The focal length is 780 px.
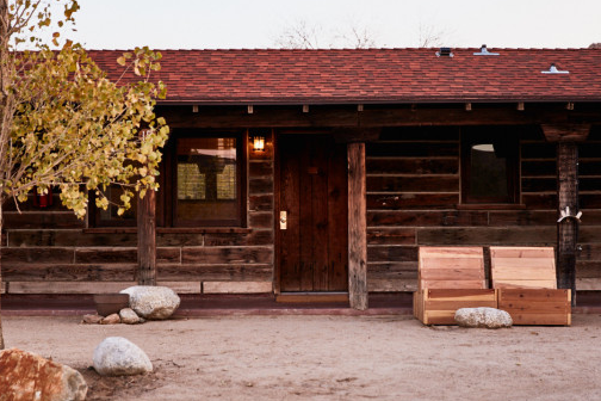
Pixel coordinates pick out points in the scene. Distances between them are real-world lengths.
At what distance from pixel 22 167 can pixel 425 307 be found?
5268mm

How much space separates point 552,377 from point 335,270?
19.6 feet

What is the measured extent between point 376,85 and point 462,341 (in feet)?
14.2

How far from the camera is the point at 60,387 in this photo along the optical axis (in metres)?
5.63

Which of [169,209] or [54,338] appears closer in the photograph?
[54,338]

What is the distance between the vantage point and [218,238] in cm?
1212

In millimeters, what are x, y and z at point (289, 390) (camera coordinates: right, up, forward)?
(-90, -1515, 6191)

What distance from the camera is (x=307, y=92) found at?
10772mm

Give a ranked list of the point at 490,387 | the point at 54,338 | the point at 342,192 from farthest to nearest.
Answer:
the point at 342,192, the point at 54,338, the point at 490,387

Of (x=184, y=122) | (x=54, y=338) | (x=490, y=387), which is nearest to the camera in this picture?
(x=490, y=387)

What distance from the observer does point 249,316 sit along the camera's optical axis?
10.6 m

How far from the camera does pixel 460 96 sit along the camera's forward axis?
1032 centimetres

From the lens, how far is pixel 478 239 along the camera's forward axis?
39.6 ft

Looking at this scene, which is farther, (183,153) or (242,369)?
(183,153)

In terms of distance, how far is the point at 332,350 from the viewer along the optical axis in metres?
7.96

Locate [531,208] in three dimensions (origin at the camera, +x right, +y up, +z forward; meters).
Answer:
(3.61, -0.12, 12.08)

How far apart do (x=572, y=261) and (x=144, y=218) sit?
576cm

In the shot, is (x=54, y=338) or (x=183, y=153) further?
(x=183, y=153)

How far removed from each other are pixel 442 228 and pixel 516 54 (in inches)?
143

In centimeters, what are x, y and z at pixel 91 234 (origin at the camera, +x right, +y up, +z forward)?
(-325, -53, 1212)

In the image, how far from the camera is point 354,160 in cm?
1053

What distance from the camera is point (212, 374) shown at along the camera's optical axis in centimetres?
681

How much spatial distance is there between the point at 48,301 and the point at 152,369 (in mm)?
5922
